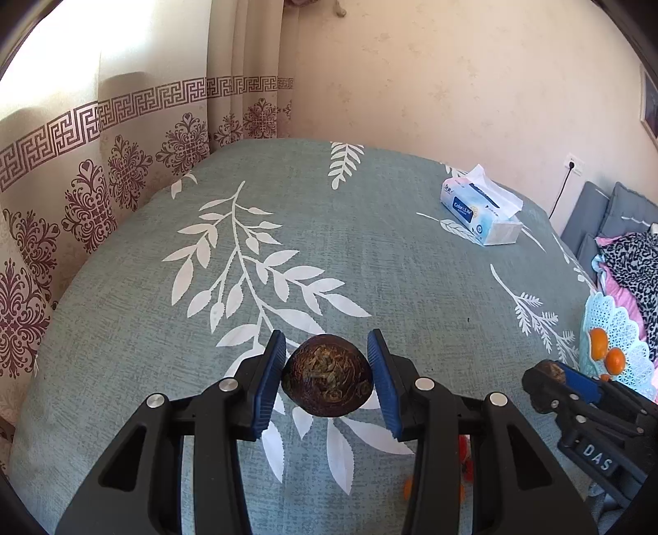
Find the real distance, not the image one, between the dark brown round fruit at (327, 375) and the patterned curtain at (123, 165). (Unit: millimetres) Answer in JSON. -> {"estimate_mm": 460}
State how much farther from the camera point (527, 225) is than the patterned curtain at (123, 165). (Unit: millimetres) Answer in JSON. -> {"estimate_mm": 90}
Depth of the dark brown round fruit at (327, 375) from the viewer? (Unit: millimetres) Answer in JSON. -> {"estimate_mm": 93}
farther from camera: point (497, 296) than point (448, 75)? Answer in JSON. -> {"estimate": false}
